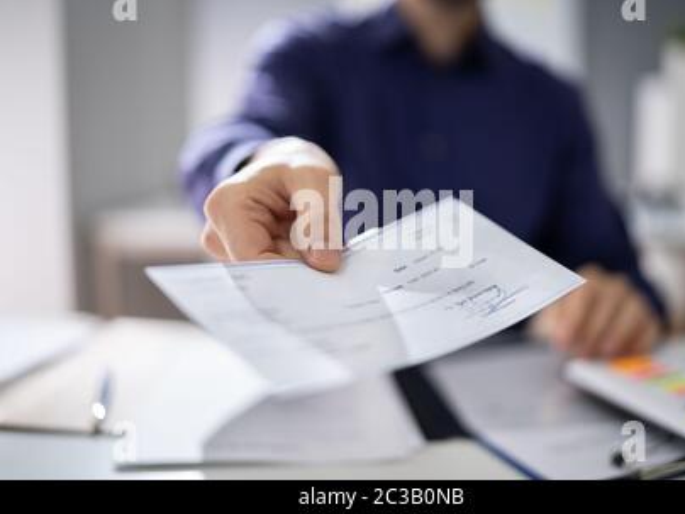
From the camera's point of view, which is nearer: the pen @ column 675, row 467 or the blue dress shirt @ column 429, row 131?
The pen.
